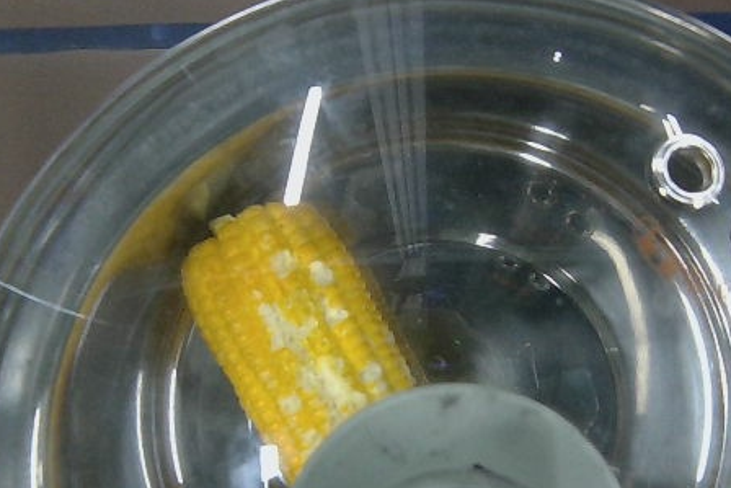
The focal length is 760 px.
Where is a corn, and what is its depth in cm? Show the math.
Position in the image: (292, 325)
Edges: (223, 368), (367, 286)
Apparent span = √((367 − 223)² + (368 − 286)²) = 166 px
Actual span ≈ 4.9 cm
Distance from the camera = focal length × actual span / apparent span = 760 × 4.9 / 166 = 22.4 cm
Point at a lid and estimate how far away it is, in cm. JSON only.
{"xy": [598, 214], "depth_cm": 24.7}
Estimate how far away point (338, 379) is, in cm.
21.7
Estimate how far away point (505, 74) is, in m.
0.19
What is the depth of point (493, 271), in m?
0.27
